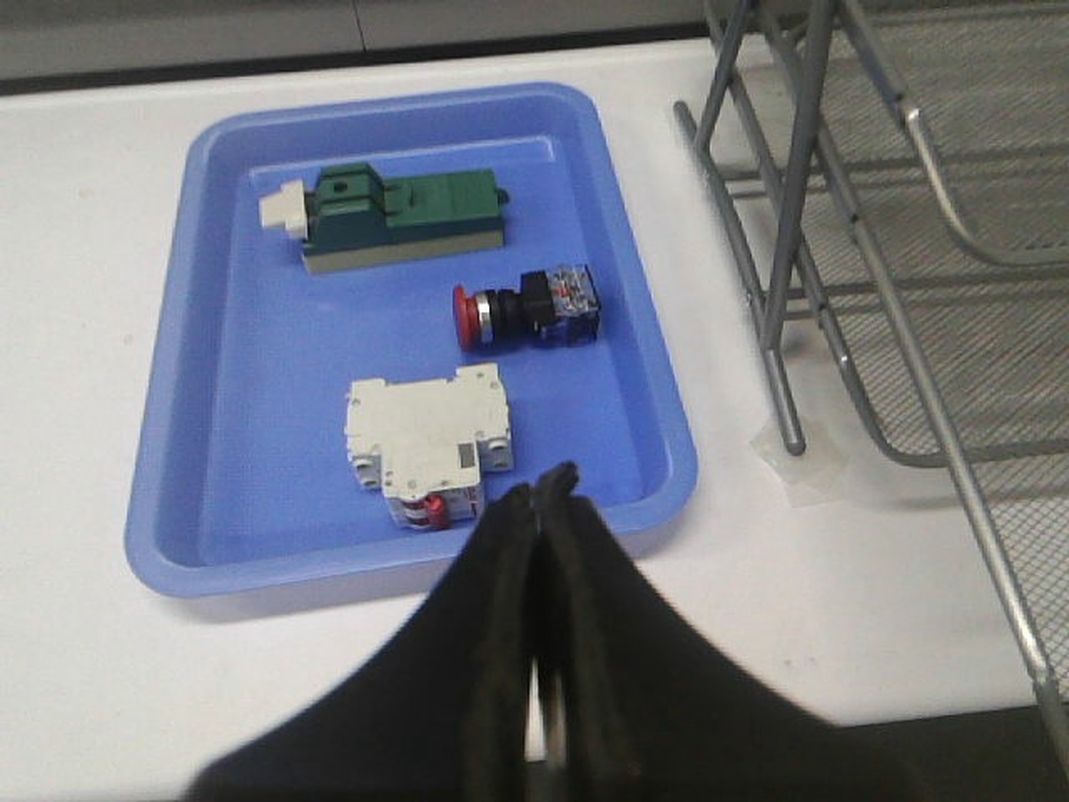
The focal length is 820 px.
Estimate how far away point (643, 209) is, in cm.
52.2
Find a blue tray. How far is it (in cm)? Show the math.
Position in the image: (246, 500)
Edges: (152, 366), (648, 293)
Size in the image = √((648 − 152)² + (366 − 293)²) = 501 px
Physical size ≈ 26.0 cm
Depth = focal length × physical size / size in the image = 820 × 26.0 / 501 = 42.6 cm
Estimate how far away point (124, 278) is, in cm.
49.7
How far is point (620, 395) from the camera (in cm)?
43.4
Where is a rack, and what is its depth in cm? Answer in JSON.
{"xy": [959, 388], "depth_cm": 42.1}
